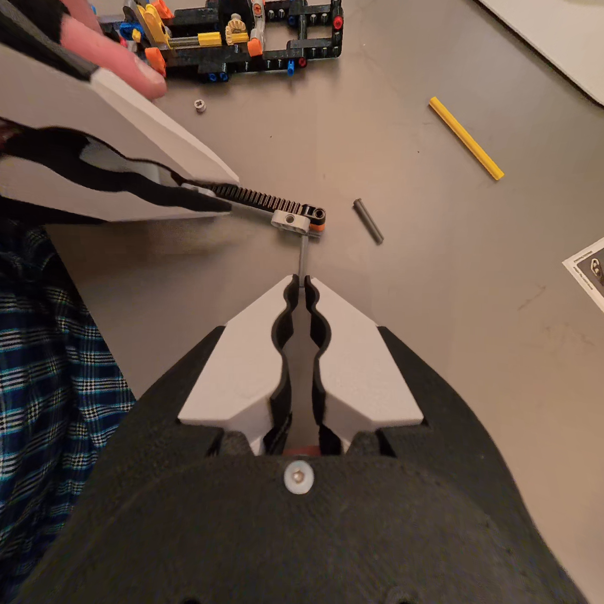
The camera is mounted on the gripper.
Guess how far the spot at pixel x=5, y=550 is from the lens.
5.2in
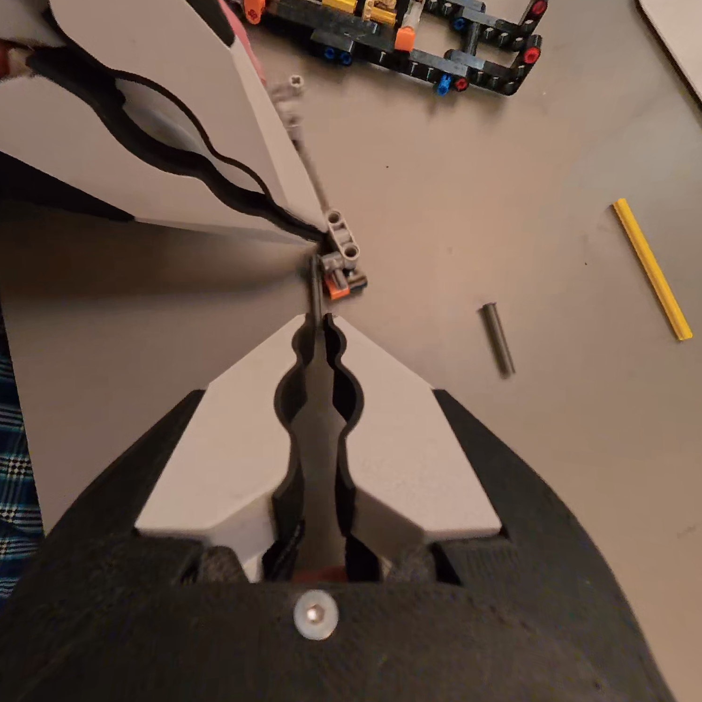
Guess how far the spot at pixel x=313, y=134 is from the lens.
7.0in
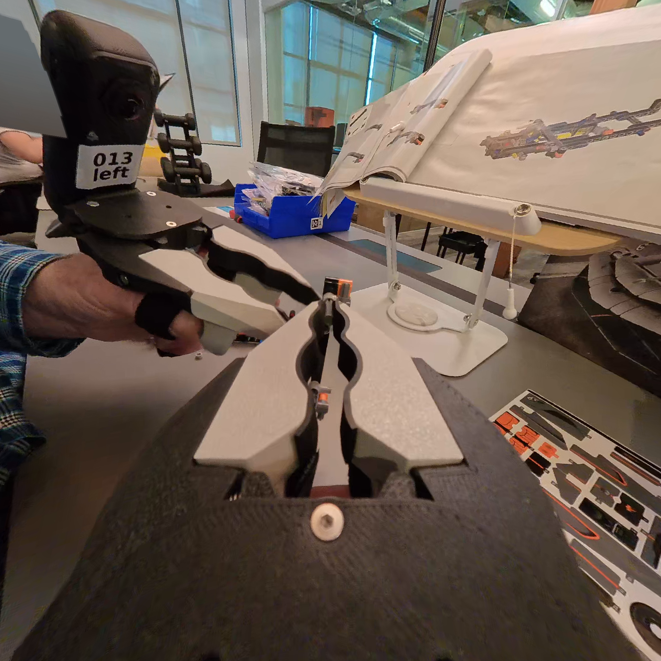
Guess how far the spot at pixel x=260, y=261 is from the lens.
7.5in
